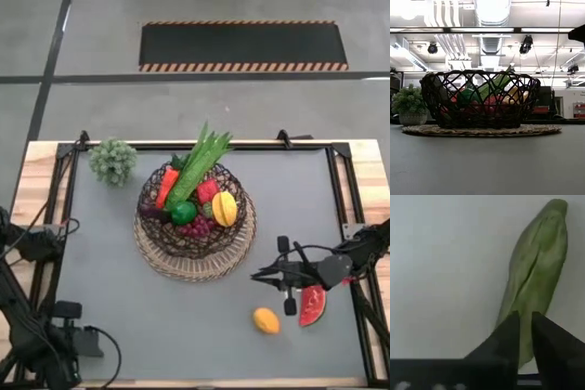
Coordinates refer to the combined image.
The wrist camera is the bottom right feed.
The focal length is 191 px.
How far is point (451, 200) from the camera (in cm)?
13.7
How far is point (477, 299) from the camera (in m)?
0.167
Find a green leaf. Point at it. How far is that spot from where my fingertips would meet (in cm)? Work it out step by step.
Where the fingertips would meet: at (526, 319), depth ≈ 11.0 cm
Green leaf: at (537, 267), depth ≈ 12.9 cm
Forward = object depth − fingertip depth = 12.9 − 11.0 = 1.9 cm
Right of the fingertips ≈ 1.0 cm
Down from the fingertips ≈ -3.2 cm
Distance = √(forward² + right² + down²) = √(1.9² + 1.0² + (-3.2)²) = 3.9 cm
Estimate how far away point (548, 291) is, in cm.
13.7
